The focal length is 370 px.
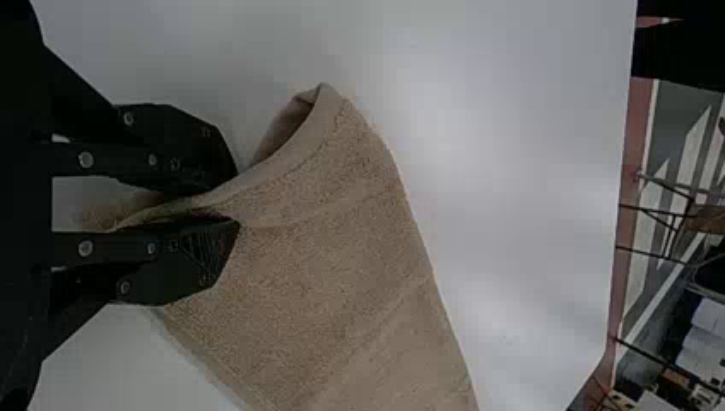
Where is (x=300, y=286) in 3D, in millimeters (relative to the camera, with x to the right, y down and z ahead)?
(-41, 54, 242)

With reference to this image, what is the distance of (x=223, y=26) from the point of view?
16.9 cm

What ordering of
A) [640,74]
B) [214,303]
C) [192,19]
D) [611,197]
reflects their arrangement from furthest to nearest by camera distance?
[640,74] → [611,197] → [214,303] → [192,19]

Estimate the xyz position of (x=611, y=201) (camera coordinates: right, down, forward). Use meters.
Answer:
(0.374, -0.004, 0.553)

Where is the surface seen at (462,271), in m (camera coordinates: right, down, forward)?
(0.098, 0.066, 0.365)

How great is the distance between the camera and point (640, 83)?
2.530 meters

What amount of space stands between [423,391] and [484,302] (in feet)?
0.384

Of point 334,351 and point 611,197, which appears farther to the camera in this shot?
point 611,197

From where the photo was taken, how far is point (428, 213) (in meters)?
0.303

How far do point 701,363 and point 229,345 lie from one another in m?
8.554

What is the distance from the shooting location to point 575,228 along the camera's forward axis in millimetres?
506

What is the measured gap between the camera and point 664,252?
4.268 m

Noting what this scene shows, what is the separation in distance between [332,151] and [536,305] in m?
0.433

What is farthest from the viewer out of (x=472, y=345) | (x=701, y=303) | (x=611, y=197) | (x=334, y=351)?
(x=701, y=303)

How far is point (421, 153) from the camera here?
0.900 ft

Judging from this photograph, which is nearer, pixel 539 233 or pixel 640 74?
pixel 539 233

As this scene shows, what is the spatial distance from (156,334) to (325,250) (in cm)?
10.7

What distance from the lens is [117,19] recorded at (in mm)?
146

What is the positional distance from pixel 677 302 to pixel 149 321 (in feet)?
27.008

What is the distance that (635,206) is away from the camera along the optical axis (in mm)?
3264

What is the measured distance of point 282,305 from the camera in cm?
23.8

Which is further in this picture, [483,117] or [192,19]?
[483,117]

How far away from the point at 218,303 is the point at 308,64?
14.6 centimetres
